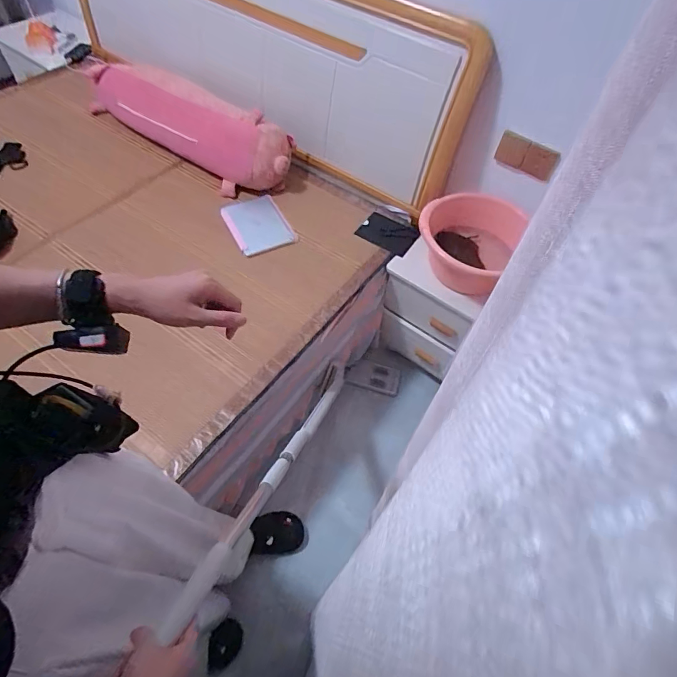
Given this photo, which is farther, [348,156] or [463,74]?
[348,156]

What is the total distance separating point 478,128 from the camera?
124.2 centimetres

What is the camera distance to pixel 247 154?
55.56 inches

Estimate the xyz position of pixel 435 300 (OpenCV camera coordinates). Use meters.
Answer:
(0.300, -0.117, 1.313)

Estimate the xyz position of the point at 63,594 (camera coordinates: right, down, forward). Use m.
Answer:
(-0.270, 0.251, 0.418)

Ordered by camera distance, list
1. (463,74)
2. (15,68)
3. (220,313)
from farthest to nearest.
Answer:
(15,68) → (463,74) → (220,313)

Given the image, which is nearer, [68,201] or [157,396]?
[157,396]

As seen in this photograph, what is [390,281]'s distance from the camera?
1380 millimetres

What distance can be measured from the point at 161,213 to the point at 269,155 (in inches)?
17.05

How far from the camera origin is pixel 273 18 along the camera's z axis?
1359 mm

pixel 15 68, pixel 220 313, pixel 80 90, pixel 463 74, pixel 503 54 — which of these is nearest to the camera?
pixel 220 313

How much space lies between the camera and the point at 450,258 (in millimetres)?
1177

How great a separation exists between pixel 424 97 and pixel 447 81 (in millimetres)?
96

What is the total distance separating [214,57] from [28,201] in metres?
0.843

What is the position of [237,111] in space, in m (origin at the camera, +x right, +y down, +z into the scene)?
(-0.346, -0.778, 1.458)

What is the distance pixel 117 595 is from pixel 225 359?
66.9 centimetres

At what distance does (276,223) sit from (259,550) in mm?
1014

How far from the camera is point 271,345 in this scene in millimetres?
1158

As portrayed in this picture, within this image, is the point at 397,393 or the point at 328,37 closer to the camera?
the point at 328,37

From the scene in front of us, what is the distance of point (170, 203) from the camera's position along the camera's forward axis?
1.499 m

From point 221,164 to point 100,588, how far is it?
1.350 meters

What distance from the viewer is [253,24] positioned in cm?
139.8

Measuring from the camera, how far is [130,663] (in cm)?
40.9
